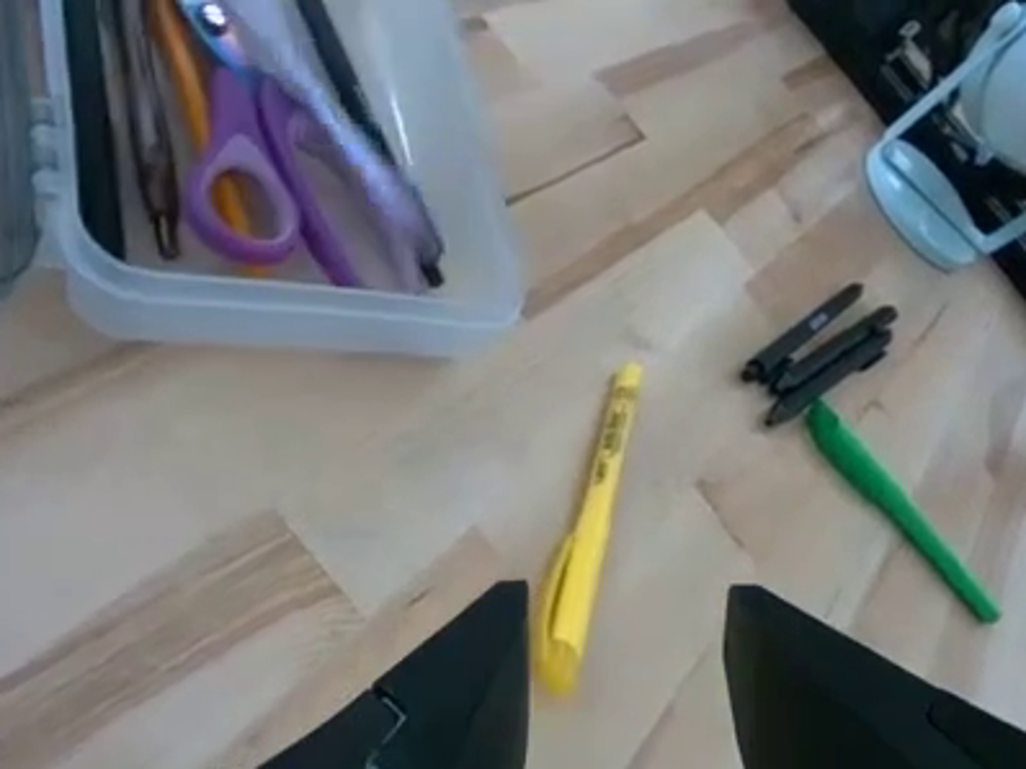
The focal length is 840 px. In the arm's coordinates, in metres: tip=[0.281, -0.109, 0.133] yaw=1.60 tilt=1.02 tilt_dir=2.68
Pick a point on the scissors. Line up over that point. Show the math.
Scissors: pixel (269, 130)
Where the gripper would land: (262, 762)
Gap right in the image ≈ -0.034 m
Gap up in the image ≈ 0.189 m
Image right, in the arm's axes = (cos(yaw), sin(yaw)) = (cos(1.60), sin(1.60)) = (-0.029, 1.000)
Image up, in the arm's axes = (-sin(yaw), cos(yaw)) = (-1.000, -0.029)
Move = gap right * image right + gap up * image up = -0.034 * (-0.029, 1.000) + 0.189 * (-1.000, -0.029) = (-0.188, -0.039) m
New position = tip + move = (0.281, -0.109) + (-0.188, -0.039) = (0.093, -0.148) m
Length of the move = sqrt((-0.188)^2 + (-0.039)^2) = 0.192 m
Lined up to begin with (within 0.02 m)? 0.192 >= 0.02, so no
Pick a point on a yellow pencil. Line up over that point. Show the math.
Yellow pencil: pixel (578, 566)
Where the gripper would land: (262, 762)
Gap right in the image ≈ 0.090 m
Gap up in the image ≈ 0.070 m
Image right, in the arm's axes = (cos(yaw), sin(yaw)) = (cos(1.60), sin(1.60)) = (-0.029, 1.000)
Image up, in the arm's axes = (-sin(yaw), cos(yaw)) = (-1.000, -0.029)
Move = gap right * image right + gap up * image up = 0.090 * (-0.029, 1.000) + 0.070 * (-1.000, -0.029) = (-0.073, 0.088) m
New position = tip + move = (0.281, -0.109) + (-0.073, 0.088) = (0.208, -0.021) m
Length of the move = sqrt((-0.073)^2 + 0.088^2) = 0.114 m
Lined up to begin with (within 0.02 m)? 0.114 >= 0.02, so no
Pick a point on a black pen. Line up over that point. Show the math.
Black pen: pixel (772, 359)
Where the gripper would land: (262, 762)
Gap right in the image ≈ 0.202 m
Gap up in the image ≈ 0.198 m
Image right, in the arm's axes = (cos(yaw), sin(yaw)) = (cos(1.60), sin(1.60)) = (-0.029, 1.000)
Image up, in the arm's axes = (-sin(yaw), cos(yaw)) = (-1.000, -0.029)
Move = gap right * image right + gap up * image up = 0.202 * (-0.029, 1.000) + 0.198 * (-1.000, -0.029) = (-0.204, 0.196) m
New position = tip + move = (0.281, -0.109) + (-0.204, 0.196) = (0.077, 0.087) m
Length of the move = sqrt((-0.204)^2 + 0.196^2) = 0.283 m
Lined up to begin with (within 0.02 m)? 0.283 >= 0.02, so no
